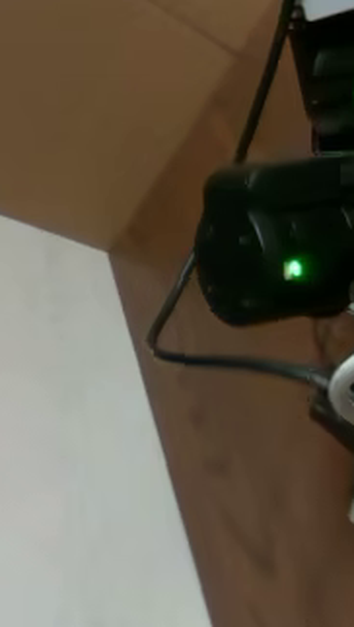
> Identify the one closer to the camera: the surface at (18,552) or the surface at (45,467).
surface at (18,552)
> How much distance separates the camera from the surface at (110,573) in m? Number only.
0.652
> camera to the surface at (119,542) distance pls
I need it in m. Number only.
0.692
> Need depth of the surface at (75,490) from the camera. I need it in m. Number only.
0.714
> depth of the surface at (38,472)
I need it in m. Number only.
0.700
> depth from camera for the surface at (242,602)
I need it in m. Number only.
0.650
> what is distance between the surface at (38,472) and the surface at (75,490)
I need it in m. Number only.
0.048
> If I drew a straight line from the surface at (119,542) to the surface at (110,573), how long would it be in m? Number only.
0.044
